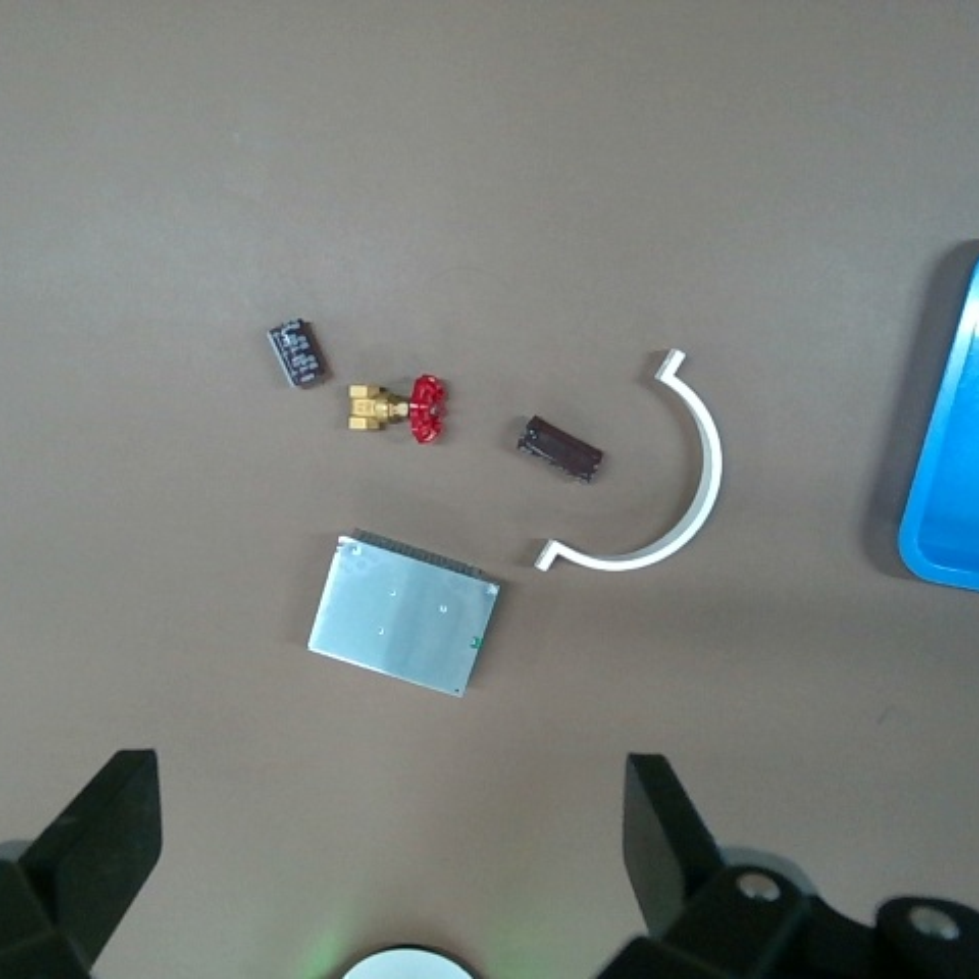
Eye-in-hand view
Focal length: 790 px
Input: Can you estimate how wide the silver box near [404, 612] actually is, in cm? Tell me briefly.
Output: The silver box near [404, 612] is approximately 12.9 cm in width.
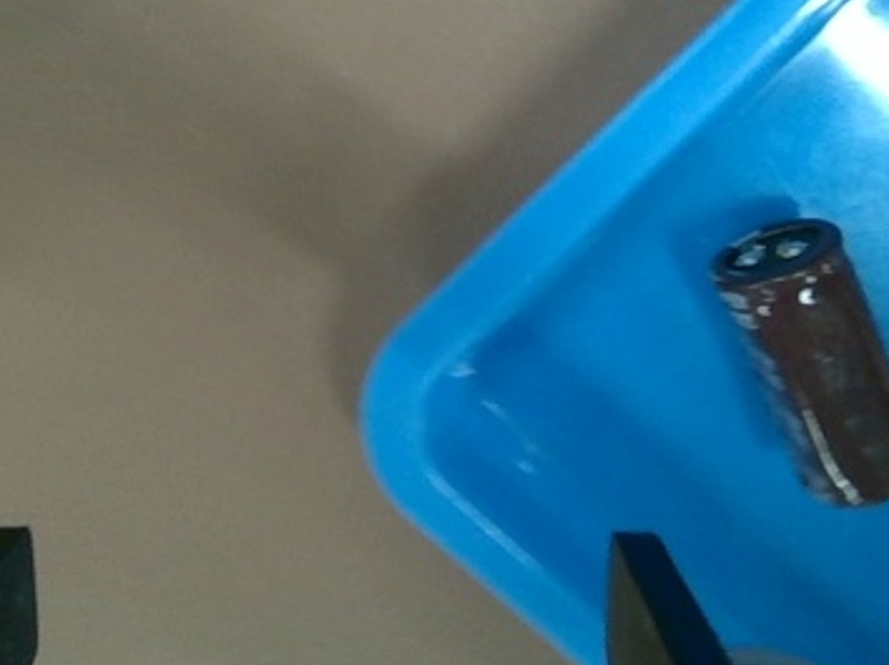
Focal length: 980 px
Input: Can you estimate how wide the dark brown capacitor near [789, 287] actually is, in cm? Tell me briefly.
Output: The dark brown capacitor near [789, 287] is approximately 2.5 cm in width.
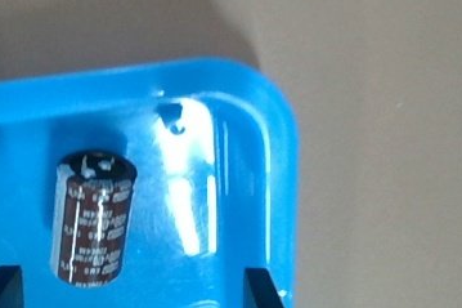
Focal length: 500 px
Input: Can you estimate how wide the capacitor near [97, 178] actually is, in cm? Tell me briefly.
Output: The capacitor near [97, 178] is approximately 2.8 cm in width.
